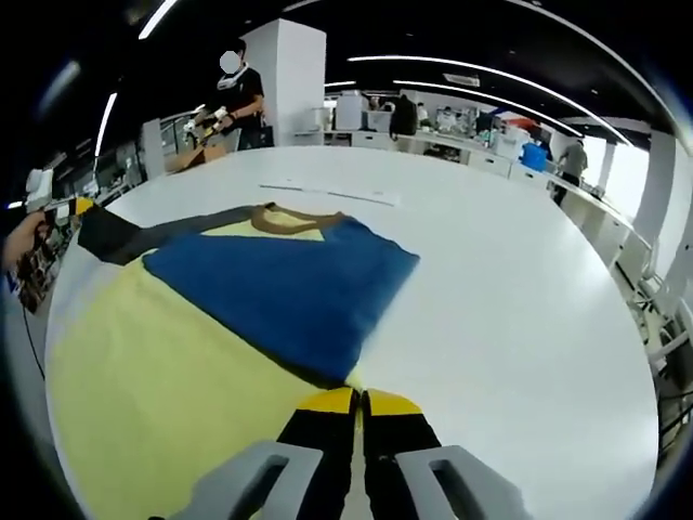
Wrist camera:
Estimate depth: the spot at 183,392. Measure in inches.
4.0 inches.
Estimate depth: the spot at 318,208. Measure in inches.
12.3 inches.
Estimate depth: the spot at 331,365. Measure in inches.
5.0 inches.
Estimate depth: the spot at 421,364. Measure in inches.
5.1 inches.
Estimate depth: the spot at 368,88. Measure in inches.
169.1 inches.
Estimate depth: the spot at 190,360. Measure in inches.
4.8 inches.
